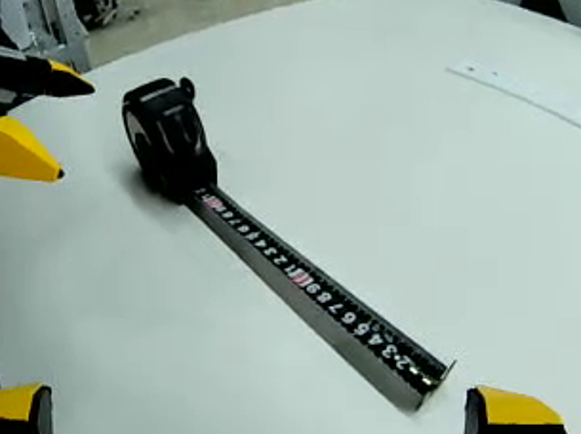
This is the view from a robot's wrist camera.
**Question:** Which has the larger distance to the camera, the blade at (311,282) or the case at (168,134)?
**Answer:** The case is further away.

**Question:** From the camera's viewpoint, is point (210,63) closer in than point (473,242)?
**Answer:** No.

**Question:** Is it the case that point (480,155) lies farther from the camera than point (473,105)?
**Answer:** No.

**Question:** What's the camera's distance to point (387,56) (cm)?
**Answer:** 50.9 centimeters, roughly.

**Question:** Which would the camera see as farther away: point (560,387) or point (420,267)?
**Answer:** It's point (420,267).

